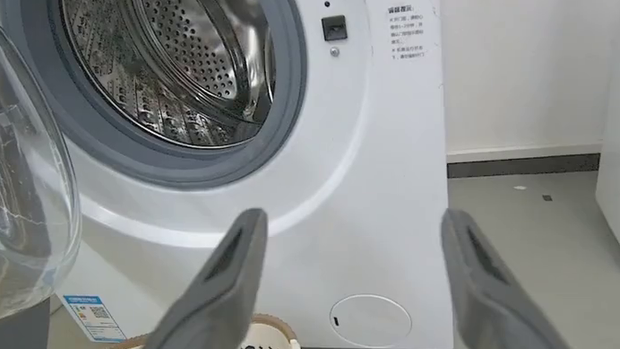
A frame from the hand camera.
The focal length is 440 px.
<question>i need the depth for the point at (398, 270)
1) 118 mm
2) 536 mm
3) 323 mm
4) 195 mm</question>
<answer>2</answer>
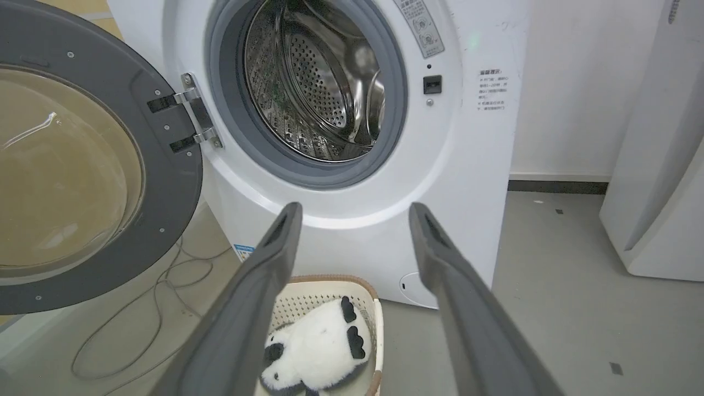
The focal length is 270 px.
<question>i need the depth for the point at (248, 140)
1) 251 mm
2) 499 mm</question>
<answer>2</answer>
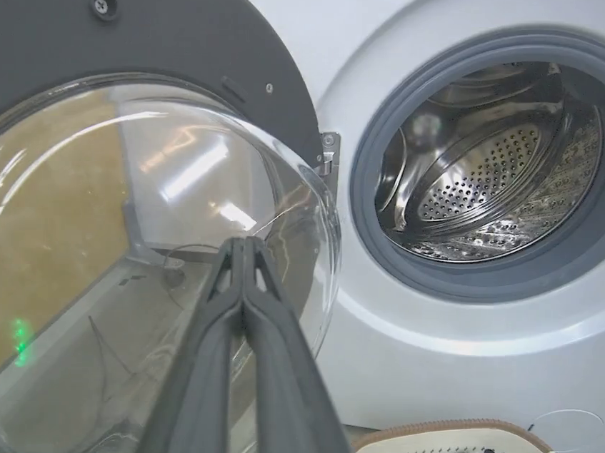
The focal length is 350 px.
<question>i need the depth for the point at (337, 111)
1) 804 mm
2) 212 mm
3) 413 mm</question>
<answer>3</answer>
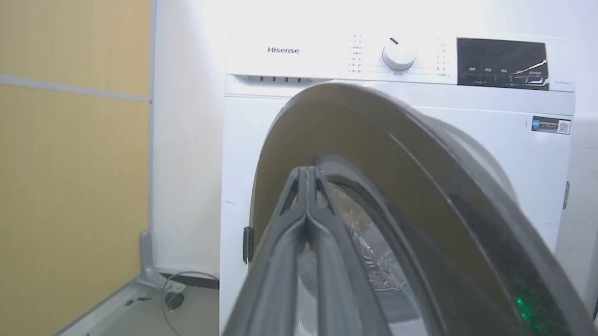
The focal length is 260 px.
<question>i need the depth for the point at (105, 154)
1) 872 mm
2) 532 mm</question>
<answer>1</answer>
